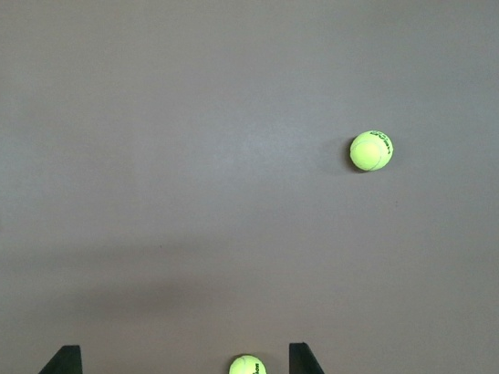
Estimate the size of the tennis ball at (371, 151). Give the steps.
True size ≈ 6.4 cm
Opposite edges: (371, 130), (371, 170)
Size in pixels = 170 - 130 = 40 px
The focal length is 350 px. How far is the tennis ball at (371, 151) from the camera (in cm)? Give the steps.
Distance = focal length * true size / size in pixels = 350 * 6.4 / 40 = 56.0 cm
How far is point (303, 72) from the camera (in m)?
0.617
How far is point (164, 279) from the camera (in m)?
0.657
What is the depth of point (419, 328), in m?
0.660
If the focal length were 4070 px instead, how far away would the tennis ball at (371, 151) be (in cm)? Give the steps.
Distance = focal length * true size / size in pixels = 4070 * 6.4 / 40 = 651.2 cm
